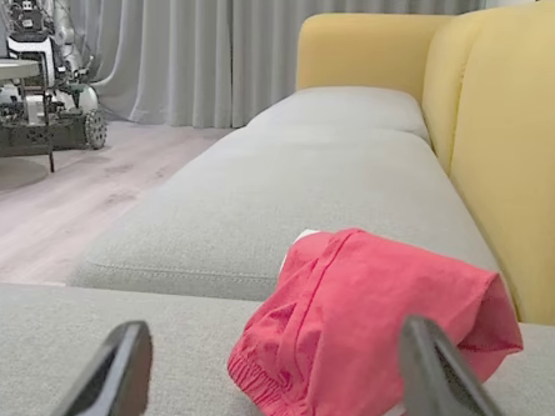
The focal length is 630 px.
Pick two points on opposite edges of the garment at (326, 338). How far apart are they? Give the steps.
Real size ≈ 15.7 cm
Endpoints: (227, 368), (504, 286)
Size in the image = √((504 − 227)² + (368 − 286)²) = 289 px
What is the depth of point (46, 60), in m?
2.83
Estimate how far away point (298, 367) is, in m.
0.33
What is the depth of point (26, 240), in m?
1.82
